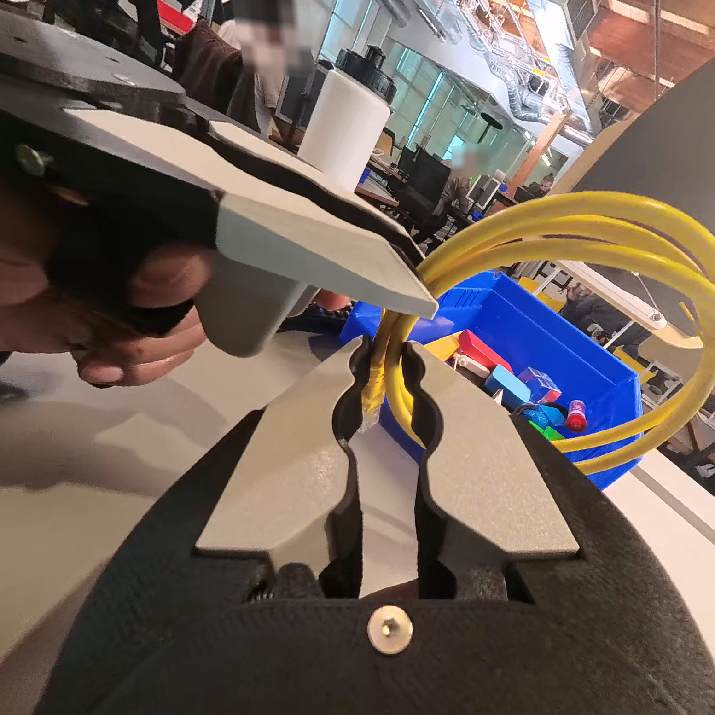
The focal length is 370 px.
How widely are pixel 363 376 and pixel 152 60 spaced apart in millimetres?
3818

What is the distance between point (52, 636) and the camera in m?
0.12

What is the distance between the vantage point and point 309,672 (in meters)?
0.04

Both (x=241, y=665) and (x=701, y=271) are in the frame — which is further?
(x=701, y=271)

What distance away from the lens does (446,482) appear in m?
0.07

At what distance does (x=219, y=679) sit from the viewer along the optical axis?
4.5 centimetres

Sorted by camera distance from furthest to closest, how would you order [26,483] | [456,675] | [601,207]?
[26,483]
[601,207]
[456,675]

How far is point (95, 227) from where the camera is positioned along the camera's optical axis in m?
0.11

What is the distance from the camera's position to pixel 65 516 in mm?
152

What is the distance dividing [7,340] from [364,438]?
187 millimetres

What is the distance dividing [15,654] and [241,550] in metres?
0.11

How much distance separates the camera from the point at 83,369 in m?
0.16

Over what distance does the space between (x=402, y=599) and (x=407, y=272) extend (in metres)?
0.17

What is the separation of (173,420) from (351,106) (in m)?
0.35

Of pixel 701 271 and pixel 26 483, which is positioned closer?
pixel 701 271

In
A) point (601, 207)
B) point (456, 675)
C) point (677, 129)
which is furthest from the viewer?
point (677, 129)

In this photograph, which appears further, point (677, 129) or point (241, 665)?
point (677, 129)

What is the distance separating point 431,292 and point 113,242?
0.302 ft

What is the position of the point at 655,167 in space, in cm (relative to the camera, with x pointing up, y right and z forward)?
(28.4, 45.4, 53.2)

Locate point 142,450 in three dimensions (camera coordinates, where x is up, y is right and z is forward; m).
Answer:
(-0.046, -0.101, 0.187)

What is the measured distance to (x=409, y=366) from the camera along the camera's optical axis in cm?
12.4

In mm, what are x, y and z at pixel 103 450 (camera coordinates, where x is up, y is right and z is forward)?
(-43, -113, 179)

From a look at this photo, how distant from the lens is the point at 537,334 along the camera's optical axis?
46.4 centimetres
